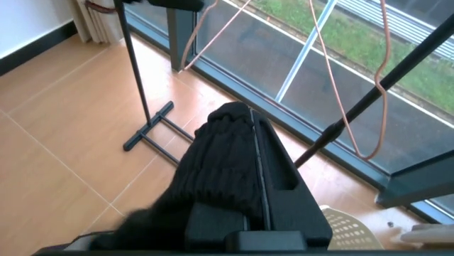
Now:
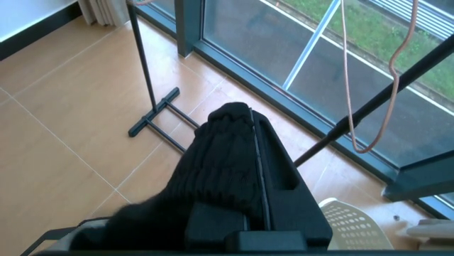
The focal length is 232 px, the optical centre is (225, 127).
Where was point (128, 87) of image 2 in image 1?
[122, 102]
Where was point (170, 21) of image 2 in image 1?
[163, 37]
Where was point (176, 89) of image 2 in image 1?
[171, 103]
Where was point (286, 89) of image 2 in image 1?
[279, 101]
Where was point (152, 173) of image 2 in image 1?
[147, 187]
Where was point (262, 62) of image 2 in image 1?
[253, 75]
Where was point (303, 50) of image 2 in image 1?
[291, 63]
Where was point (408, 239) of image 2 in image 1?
[403, 245]
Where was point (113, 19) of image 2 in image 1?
[108, 36]
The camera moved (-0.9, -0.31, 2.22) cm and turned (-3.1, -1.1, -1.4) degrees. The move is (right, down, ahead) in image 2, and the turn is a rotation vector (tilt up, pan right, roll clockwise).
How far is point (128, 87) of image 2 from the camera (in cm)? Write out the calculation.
In image 1: (122, 102)
Lens distortion: small
Corrected for the turn = (122, 102) rotated by (3.1, 1.1, 1.4) degrees = (127, 87)
Parallax in x = 127 - 128 = -1 px, too small to triangulate
Depth by eye ≈ 135.0 cm
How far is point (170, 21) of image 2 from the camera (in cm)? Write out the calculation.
In image 1: (163, 37)
Lens distortion: small
Corrected for the turn = (163, 37) rotated by (3.1, 1.1, 1.4) degrees = (169, 21)
Parallax in x = 169 - 170 = -1 px, too small to triangulate
Depth by eye ≈ 154.1 cm
